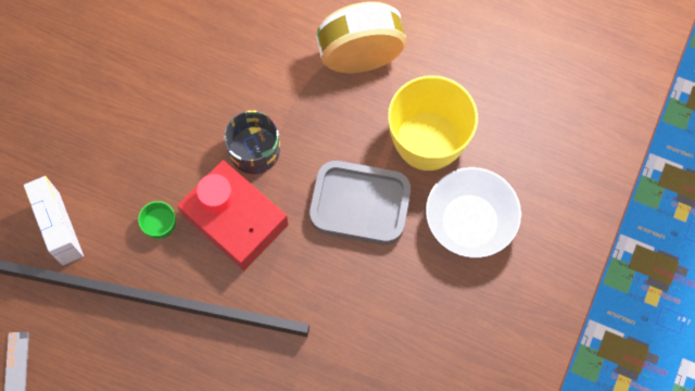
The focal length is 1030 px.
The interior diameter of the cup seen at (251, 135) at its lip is 1.9 inches.
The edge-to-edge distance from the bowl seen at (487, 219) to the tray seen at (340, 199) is 0.9 inches.
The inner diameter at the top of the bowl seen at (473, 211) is 3.4 inches.
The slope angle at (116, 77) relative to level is 0°.
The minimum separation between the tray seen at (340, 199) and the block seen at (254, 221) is 0.9 inches.
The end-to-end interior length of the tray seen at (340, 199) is 3.1 inches.
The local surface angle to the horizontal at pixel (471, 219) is 0°.
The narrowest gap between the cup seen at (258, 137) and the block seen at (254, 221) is 0.3 inches.
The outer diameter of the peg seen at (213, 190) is 1.2 inches.
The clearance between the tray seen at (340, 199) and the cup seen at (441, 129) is 0.5 inches.
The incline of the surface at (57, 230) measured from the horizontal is 0°.
